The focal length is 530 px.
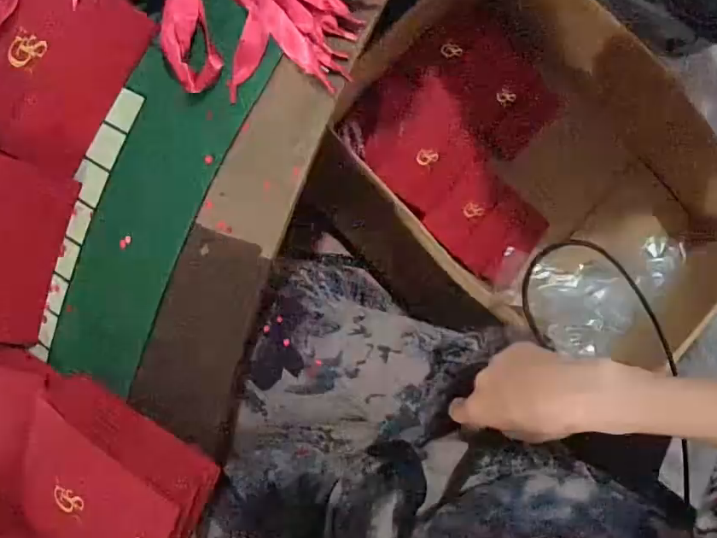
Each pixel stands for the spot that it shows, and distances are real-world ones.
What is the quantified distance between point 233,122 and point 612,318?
2.163ft

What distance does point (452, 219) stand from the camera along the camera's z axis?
0.797 meters

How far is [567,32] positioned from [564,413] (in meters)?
0.664

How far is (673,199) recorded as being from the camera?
0.787 meters

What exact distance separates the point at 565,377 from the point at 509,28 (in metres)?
0.629

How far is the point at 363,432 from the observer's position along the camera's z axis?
19.05 inches

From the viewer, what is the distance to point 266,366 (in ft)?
1.500

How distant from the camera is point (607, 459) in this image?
0.509 meters

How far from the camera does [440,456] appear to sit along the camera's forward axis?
0.457 meters

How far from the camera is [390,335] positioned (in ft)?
1.612

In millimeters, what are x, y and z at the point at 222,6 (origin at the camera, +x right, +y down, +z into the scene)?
(-109, -189, 347)

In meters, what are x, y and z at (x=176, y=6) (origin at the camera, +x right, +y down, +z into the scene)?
(-0.143, -0.187, 0.336)

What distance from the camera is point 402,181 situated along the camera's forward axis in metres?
0.783

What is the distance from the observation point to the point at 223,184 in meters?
0.370

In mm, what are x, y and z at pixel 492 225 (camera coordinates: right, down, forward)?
(212, -69, 816)

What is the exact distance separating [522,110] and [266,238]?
0.566 m
